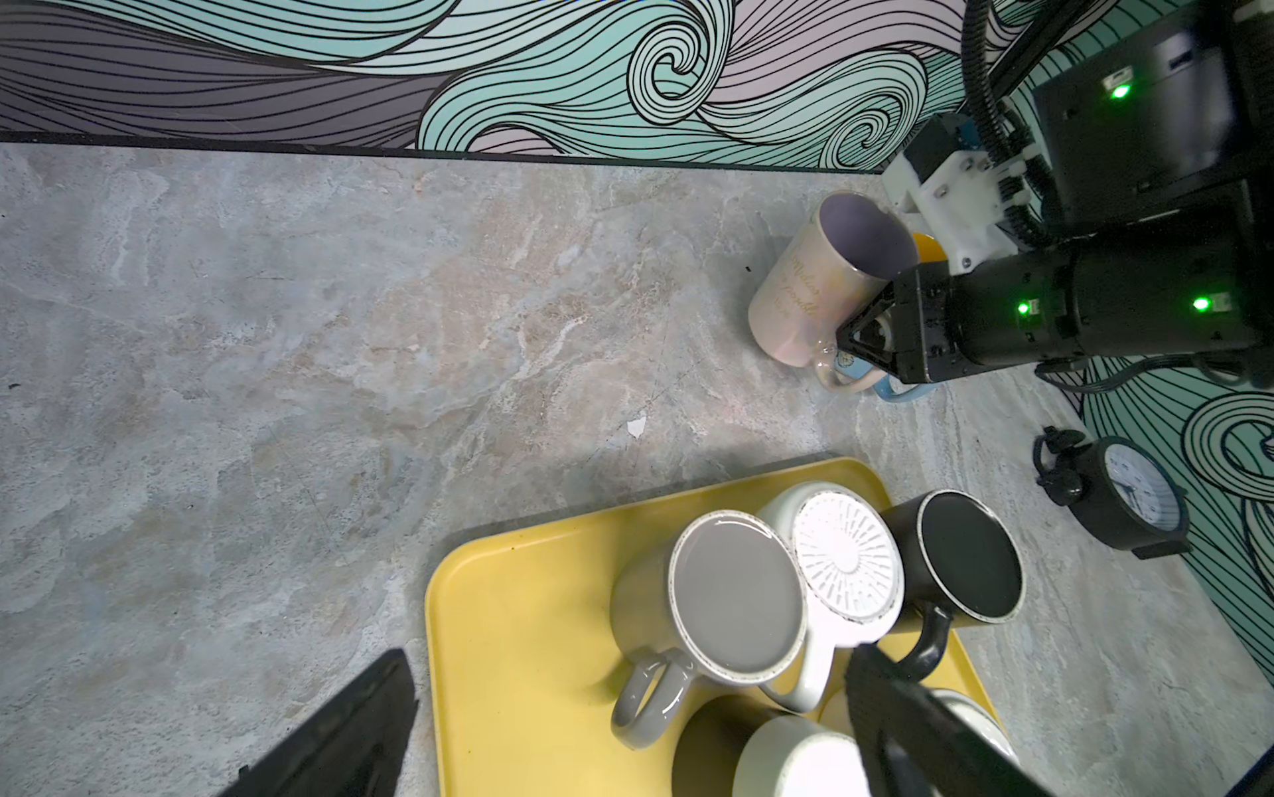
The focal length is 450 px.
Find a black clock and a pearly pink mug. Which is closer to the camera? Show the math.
Black clock: pixel (1130, 493), depth ~ 44.5 cm
Pearly pink mug: pixel (813, 289), depth ~ 34.8 cm
Compare the depths: 34.8 < 44.5
Closer to the camera: pearly pink mug
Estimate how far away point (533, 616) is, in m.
0.294
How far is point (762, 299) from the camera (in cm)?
39.9
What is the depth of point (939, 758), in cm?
6.6
